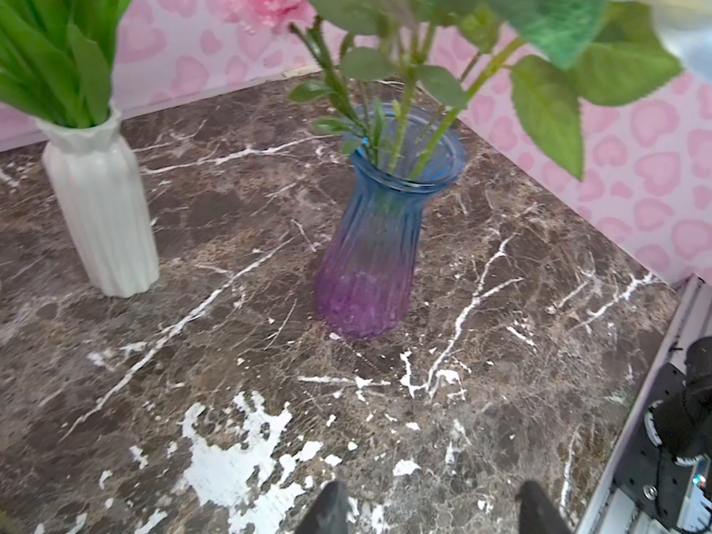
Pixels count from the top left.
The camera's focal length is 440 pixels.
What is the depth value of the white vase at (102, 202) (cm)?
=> 39.0
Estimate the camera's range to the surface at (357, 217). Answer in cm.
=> 39.8
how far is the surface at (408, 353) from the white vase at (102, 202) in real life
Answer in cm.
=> 31.1
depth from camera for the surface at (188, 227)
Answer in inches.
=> 21.6
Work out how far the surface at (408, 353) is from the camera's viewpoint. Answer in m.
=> 0.493
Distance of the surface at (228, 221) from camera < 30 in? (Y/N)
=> Y
